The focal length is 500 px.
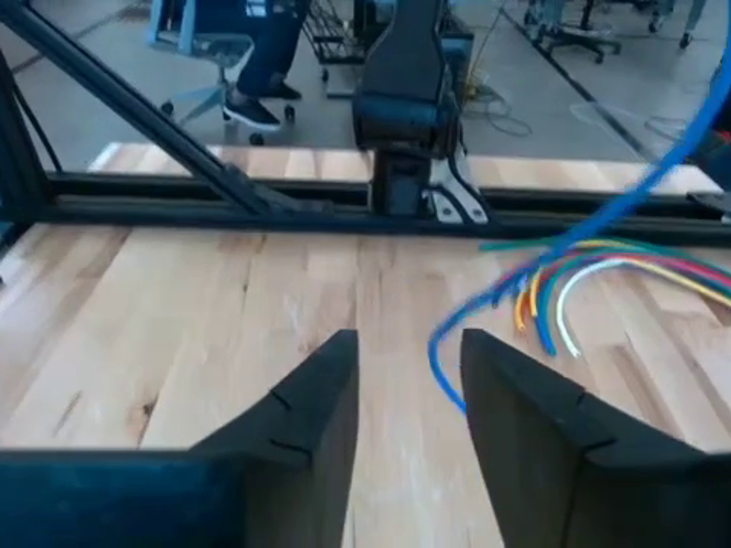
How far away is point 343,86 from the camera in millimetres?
3078

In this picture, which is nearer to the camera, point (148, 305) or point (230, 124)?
point (148, 305)

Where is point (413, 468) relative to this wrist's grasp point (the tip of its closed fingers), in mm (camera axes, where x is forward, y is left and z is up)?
(186, -18, -99)

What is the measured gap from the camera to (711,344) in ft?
1.255

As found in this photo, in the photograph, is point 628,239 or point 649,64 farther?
point 649,64

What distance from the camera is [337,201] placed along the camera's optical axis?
509mm

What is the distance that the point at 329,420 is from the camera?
0.214 feet

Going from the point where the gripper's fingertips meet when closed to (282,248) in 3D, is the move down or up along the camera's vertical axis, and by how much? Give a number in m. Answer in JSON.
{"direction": "up", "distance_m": 0.042}

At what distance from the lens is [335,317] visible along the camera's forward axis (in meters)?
0.395

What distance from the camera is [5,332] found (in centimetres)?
37.0

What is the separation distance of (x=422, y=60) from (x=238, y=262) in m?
0.234

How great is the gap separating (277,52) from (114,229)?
187.8 cm

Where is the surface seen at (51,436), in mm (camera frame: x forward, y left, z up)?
(304, 196, -101)

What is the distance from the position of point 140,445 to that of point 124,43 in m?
4.181

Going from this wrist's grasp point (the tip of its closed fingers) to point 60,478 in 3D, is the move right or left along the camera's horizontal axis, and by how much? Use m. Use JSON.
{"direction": "left", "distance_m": 0.032}

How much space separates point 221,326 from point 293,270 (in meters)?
0.087

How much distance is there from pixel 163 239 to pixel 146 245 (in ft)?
0.053

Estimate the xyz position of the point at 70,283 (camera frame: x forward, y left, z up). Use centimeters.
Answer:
(41.4, 25.1, -0.8)

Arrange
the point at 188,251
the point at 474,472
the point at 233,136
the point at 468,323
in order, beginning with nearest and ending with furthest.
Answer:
the point at 474,472 → the point at 468,323 → the point at 188,251 → the point at 233,136

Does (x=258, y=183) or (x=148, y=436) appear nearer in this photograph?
(x=148, y=436)

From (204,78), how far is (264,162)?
2.871 m

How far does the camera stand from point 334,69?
3248mm

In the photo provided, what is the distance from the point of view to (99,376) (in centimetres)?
34.0

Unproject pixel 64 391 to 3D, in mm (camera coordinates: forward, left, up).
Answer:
(329, 203, -80)

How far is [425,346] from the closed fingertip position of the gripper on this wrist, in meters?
0.268

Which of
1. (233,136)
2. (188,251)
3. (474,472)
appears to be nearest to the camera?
(474,472)

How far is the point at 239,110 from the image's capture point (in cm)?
244.7
